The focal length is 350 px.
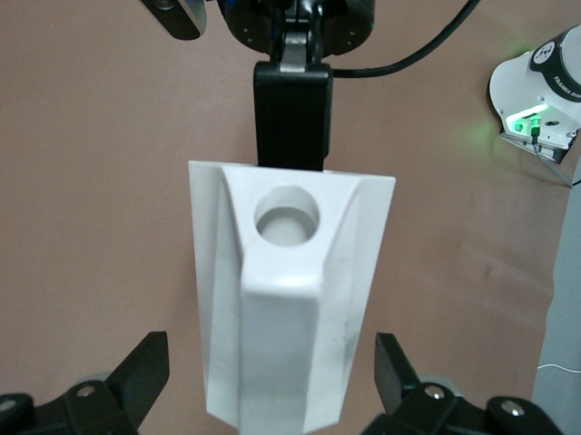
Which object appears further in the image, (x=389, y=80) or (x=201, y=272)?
(x=389, y=80)

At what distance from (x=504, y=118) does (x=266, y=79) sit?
0.689 m

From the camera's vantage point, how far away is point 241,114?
59.3cm

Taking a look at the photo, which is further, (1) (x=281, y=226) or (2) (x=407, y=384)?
(1) (x=281, y=226)

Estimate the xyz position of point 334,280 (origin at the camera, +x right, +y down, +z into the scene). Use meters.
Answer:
(0.018, 0.026, 0.152)

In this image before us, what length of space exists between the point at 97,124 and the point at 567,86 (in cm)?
77.3

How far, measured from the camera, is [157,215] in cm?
54.9

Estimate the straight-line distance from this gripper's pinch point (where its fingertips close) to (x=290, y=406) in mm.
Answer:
28

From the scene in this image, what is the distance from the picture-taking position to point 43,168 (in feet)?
1.697

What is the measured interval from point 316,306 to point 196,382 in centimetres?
48.6

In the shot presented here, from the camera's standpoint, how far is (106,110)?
21.42 inches

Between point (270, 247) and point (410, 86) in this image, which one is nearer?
point (270, 247)

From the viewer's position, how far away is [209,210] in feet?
0.531

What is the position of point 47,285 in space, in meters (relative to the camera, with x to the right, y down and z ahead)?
(-0.357, 0.093, 0.507)

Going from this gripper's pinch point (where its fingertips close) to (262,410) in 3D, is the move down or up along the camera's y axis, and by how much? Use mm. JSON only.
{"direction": "down", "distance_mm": 30}

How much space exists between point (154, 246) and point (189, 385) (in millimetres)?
223

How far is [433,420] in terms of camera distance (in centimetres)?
9.2

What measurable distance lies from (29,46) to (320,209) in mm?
613

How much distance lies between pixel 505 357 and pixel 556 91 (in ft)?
1.636

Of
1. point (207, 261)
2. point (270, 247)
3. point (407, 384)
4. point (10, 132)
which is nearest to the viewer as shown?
point (407, 384)

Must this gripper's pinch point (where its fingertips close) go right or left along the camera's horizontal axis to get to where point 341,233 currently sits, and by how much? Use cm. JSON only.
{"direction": "right", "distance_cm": 3.1}

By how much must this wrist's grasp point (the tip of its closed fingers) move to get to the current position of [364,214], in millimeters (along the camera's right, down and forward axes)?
(44, -66, 1)

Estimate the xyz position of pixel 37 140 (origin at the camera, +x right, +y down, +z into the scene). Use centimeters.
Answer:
(-38.0, -12.0, 51.9)

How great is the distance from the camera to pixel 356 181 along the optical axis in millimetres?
159

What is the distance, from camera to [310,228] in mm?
153

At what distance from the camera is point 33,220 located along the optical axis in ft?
1.671

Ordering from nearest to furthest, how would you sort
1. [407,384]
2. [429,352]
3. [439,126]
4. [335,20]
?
1. [407,384]
2. [335,20]
3. [429,352]
4. [439,126]
